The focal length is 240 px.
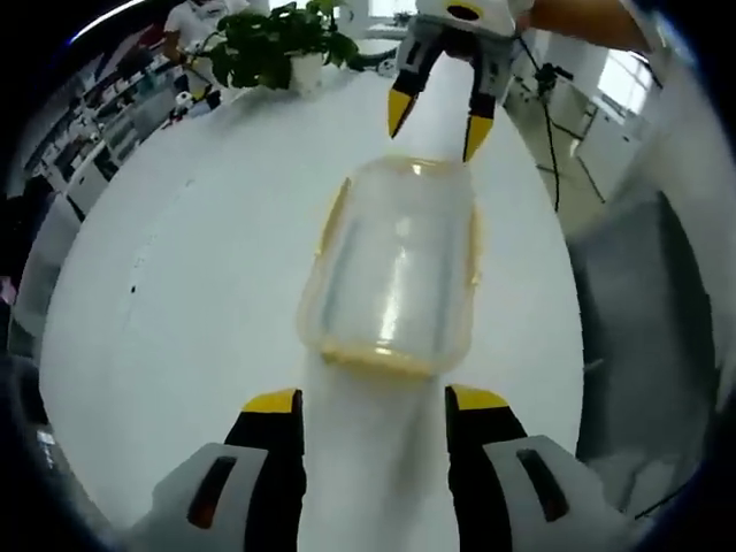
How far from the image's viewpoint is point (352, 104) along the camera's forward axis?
42.2 cm

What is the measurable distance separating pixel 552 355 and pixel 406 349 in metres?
0.16

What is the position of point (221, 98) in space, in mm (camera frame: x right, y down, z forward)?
(-493, -576, 509)

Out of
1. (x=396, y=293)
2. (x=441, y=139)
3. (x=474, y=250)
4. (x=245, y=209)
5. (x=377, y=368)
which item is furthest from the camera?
(x=441, y=139)

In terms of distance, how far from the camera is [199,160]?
34.7 centimetres

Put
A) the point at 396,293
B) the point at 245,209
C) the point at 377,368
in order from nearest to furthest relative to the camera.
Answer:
the point at 377,368
the point at 396,293
the point at 245,209

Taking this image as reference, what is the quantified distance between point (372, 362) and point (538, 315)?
182 millimetres

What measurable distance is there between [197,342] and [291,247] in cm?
14.6

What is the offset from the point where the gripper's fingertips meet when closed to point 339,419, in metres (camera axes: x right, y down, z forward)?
(-0.026, 0.066, 0.050)

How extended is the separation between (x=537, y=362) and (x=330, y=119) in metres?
0.50

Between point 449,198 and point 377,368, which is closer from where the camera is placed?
point 377,368

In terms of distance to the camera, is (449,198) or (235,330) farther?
(449,198)

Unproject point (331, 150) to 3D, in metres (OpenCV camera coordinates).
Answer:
(-0.065, -0.194, 0.334)

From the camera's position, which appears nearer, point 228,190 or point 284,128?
point 228,190

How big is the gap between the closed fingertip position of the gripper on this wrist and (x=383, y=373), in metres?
0.08

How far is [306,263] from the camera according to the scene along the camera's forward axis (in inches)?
9.47

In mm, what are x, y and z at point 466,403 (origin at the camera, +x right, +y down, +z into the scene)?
(37, 51, 85)

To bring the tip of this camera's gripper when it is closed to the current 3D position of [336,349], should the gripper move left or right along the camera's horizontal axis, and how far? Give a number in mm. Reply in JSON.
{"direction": "left", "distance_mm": 30}

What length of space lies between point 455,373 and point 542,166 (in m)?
2.34

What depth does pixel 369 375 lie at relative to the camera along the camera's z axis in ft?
0.63

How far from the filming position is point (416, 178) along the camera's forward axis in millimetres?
303

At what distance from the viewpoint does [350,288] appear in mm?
230

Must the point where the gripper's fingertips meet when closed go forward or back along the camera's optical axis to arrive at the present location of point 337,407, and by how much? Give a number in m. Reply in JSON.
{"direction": "forward", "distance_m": 0.055}

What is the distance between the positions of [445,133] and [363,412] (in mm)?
433

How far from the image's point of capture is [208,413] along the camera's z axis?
0.17 metres

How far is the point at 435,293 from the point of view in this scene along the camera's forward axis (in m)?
0.23

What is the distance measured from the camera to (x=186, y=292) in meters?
0.22
